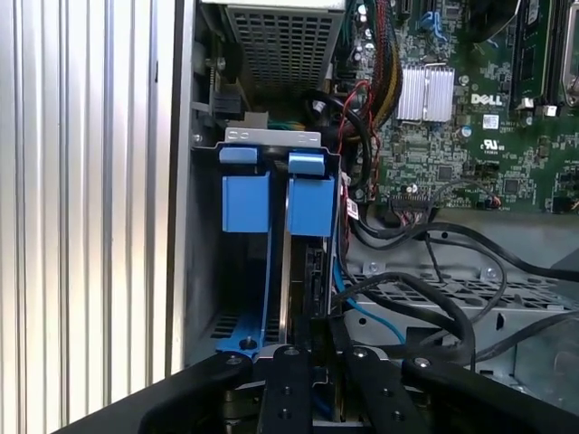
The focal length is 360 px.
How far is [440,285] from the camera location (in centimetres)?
28.8

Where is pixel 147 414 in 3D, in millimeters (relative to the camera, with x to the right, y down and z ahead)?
(-29, 40, 74)

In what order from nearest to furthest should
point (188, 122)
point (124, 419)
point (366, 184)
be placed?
1. point (124, 419)
2. point (188, 122)
3. point (366, 184)

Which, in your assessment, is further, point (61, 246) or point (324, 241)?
point (61, 246)

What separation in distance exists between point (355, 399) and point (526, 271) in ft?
0.907

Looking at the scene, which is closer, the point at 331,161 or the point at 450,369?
the point at 450,369

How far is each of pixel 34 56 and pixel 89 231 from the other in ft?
0.526

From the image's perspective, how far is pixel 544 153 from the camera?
0.303 metres

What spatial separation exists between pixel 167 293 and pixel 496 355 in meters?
0.198

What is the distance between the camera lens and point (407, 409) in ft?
0.241

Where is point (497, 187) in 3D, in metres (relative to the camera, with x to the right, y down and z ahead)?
(0.180, -0.030, 0.307)

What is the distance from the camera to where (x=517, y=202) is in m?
0.309

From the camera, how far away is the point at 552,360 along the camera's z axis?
20.0cm

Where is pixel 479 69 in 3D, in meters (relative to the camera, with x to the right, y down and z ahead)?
(0.160, -0.128, 0.297)

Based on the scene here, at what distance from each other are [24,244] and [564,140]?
48.4cm

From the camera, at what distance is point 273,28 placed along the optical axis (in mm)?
171

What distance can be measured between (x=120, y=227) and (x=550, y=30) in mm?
389

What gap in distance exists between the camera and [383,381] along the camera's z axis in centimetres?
8.6

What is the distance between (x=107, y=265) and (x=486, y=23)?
1.185ft

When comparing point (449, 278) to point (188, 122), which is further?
point (449, 278)

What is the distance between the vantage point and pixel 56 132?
1.034ft

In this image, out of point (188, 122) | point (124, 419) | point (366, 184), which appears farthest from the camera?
point (366, 184)

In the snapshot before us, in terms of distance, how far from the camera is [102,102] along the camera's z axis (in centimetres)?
31.6
